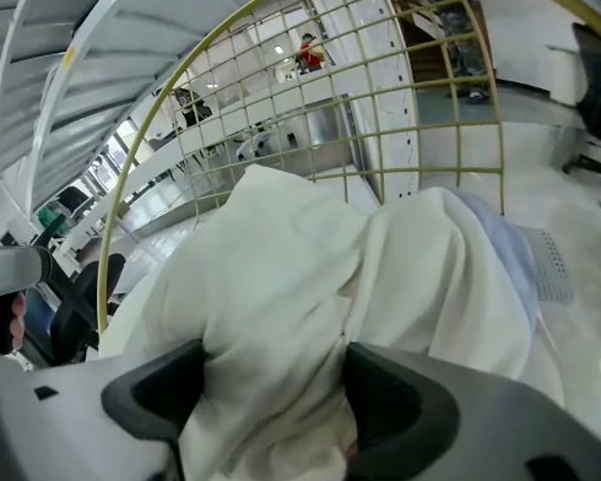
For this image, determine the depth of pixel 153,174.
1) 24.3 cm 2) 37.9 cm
2)
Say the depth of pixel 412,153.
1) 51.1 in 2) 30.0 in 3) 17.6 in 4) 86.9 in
2)
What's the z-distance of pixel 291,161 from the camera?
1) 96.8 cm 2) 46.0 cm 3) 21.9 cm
1)
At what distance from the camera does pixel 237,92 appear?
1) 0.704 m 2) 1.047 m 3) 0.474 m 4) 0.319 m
2)
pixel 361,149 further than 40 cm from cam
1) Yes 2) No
1)
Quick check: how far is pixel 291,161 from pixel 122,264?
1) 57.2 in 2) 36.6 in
2)
